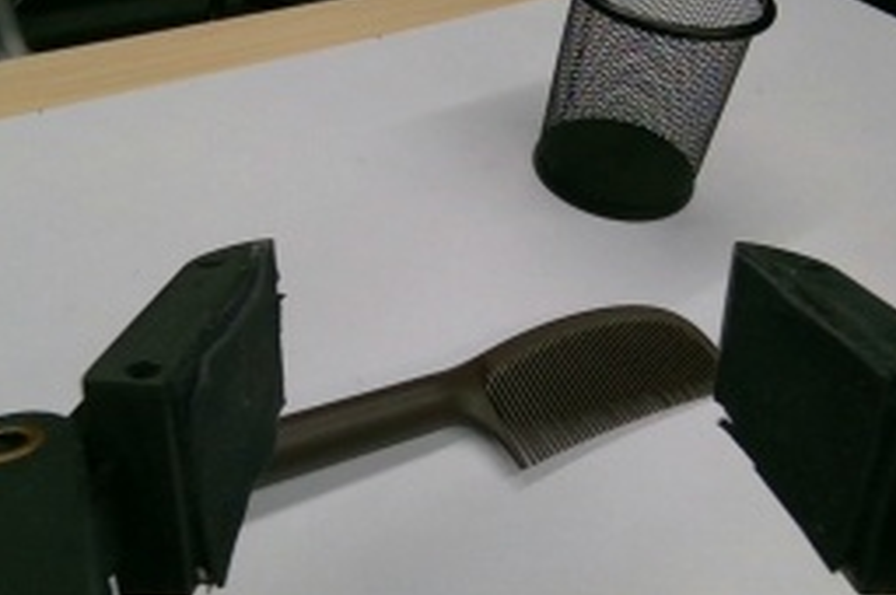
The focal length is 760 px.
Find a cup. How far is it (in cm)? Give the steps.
Location: (642, 120)
Opposite edges: (563, 46), (718, 117)
Span in the image = √((718 − 563)² + (117 − 46)²) = 170 px
Physical span ≈ 7.5 cm
Depth = focal length × physical span / span in the image = 760 × 7.5 / 170 = 33.5 cm
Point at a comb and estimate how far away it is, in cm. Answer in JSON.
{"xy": [610, 362], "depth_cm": 28.8}
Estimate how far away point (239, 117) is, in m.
0.392
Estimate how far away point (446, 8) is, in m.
0.558
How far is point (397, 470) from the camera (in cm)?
25.4
